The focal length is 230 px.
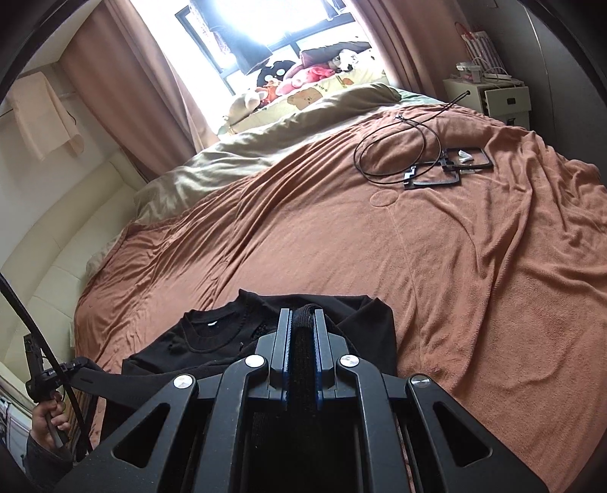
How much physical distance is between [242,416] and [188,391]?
21 millimetres

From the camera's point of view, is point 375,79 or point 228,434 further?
point 375,79

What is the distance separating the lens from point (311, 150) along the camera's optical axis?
0.69m

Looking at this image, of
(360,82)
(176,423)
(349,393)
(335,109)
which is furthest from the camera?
(360,82)

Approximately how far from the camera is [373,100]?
0.81 metres

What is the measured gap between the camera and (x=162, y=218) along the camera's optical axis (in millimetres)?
1016

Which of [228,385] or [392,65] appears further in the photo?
[392,65]

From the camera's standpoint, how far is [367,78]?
1.17 metres

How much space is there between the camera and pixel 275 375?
0.08 meters

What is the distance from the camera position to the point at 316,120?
885 millimetres

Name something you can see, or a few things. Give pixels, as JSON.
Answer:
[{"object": "white nightstand", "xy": [493, 95]}, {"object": "shirt", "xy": [212, 341]}]

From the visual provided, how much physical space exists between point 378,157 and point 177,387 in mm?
570

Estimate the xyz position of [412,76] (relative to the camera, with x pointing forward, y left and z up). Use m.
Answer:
(1.021, -0.664, 1.069)

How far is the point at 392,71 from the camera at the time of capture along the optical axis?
3.486ft

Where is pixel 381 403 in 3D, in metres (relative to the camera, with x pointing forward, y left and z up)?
(0.060, -0.024, -0.045)

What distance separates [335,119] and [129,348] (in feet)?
3.55

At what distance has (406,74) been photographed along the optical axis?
3.420 ft

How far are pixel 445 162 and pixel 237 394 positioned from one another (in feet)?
1.71
